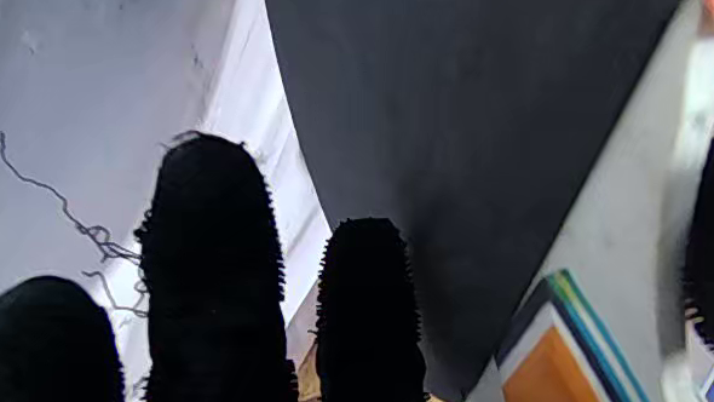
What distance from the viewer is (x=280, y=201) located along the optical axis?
1.024 feet

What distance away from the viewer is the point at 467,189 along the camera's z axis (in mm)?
98

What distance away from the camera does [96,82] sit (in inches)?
6.90

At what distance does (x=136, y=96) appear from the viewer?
19.1 centimetres

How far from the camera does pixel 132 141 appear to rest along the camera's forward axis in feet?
0.65

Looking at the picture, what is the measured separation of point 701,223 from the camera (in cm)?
7.2

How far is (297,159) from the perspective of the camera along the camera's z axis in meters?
0.31

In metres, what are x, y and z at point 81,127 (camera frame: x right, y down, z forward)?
(-0.071, -0.018, 0.177)

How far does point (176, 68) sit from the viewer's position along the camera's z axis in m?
0.20

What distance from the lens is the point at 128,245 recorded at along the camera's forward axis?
0.717 feet

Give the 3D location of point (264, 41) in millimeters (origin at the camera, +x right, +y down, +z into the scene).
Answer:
(-32, -54, 239)

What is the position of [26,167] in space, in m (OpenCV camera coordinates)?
(-0.081, -0.008, 0.166)
